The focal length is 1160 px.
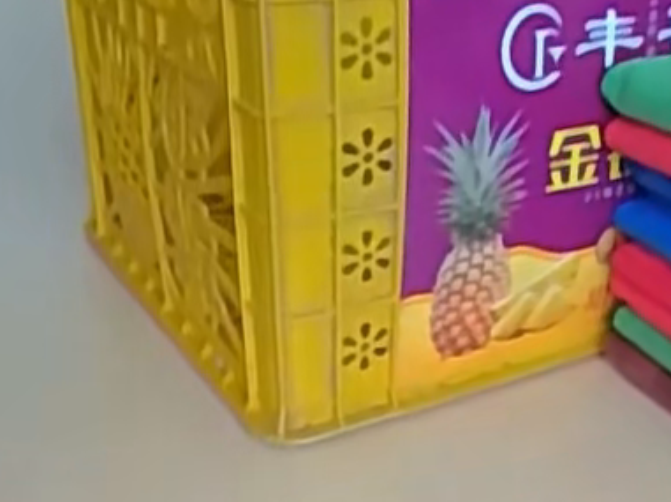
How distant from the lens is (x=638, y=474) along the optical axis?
0.717 m

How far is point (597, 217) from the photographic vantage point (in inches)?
29.85

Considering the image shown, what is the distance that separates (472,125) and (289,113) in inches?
4.86

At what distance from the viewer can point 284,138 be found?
0.635 metres

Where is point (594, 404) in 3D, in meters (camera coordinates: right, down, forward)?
(0.171, 0.102, 0.761)

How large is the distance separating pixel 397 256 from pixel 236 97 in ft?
0.433

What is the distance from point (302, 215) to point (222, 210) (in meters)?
0.076

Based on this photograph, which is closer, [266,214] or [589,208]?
[266,214]

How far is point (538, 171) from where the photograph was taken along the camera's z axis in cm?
72.0

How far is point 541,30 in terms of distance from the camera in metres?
0.687

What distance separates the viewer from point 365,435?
715 mm

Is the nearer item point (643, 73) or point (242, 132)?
point (242, 132)

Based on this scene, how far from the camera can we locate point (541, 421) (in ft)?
2.436

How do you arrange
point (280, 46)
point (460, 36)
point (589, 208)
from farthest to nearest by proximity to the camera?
1. point (589, 208)
2. point (460, 36)
3. point (280, 46)

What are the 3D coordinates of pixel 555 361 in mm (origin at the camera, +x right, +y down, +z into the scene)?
(151, 76, 789)

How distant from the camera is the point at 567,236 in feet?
2.462

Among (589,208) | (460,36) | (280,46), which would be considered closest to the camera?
(280,46)

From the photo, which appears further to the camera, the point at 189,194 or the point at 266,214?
the point at 189,194

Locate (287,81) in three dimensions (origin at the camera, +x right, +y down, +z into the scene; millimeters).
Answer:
(-25, -89, 616)

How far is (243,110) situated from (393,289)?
0.143 meters

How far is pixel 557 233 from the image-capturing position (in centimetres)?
74.4

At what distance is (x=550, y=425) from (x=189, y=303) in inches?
10.35

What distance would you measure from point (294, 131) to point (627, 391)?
0.307m
